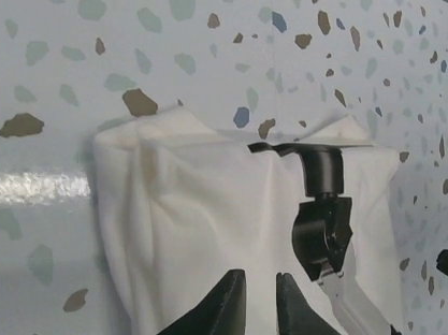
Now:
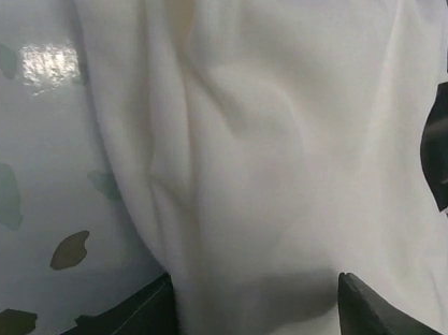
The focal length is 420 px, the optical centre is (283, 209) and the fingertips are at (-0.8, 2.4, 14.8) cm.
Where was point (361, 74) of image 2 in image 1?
[250, 199]
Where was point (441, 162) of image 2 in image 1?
[309, 250]
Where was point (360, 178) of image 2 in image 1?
[255, 258]
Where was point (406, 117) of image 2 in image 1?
[282, 222]
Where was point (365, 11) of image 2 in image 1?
[250, 167]
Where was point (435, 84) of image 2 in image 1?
[297, 203]
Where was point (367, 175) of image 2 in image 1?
[260, 257]
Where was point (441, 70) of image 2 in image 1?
[301, 195]
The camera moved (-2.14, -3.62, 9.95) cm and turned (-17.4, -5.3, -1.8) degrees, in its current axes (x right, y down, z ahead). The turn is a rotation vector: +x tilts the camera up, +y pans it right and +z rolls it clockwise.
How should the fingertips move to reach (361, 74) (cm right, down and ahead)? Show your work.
In image 1: (250, 199)
Lens distortion: small
With the camera's turn undone = (250, 199) rotated by (17.4, 5.3, 1.8) degrees = (291, 66)
Shift in x = 291 - 361 = -70 px
Pixels from centre = 291 - 283 = 8 px
Depth = (focal length * move right - pixels from centre * move ahead) / shift = (420 * (-2.14) - 8 * 9.95) / (-70) = (-898.8 - 79.6) / (-70) = -978.4 / (-70) = 14.0 cm
Right of the camera = (x - centre x) * depth / focal length = (361 - 283) * 14.0 / 420 = 2.6 cm
Down from the camera = (y - centre y) * depth / focal length = (74 - 209) * 14.0 / 420 = -4.5 cm
From the fingertips = (right, down, depth) - fingertips = (2.6, -4.5, 14.0) - (-0.8, 2.4, 14.8) = (3.4, -6.9, -0.8) cm
Is that point where the fingertips would close? no
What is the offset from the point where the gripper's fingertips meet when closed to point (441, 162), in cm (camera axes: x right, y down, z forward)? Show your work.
In image 1: (309, 250)
Lens distortion: small
With the camera's turn undone = (309, 250) rotated by (17.4, 5.3, 1.8) degrees = (350, 122)
Shift in x = 350 - 441 = -91 px
Pixels from centre = 350 - 283 = 67 px
Depth = (focal length * move right - pixels from centre * move ahead) / shift = (420 * (-2.14) - 67 * 9.95) / (-91) = (-898.8 - 666.65) / (-91) = -1565.45 / (-91) = 17.2 cm
Right of the camera = (x - centre x) * depth / focal length = (441 - 283) * 17.2 / 420 = 6.5 cm
Down from the camera = (y - centre y) * depth / focal length = (162 - 209) * 17.2 / 420 = -1.9 cm
From the fingertips = (right, down, depth) - fingertips = (6.5, -1.9, 17.2) - (-0.8, 2.4, 14.8) = (7.3, -4.3, 2.4) cm
Is that point where the fingertips would close? no
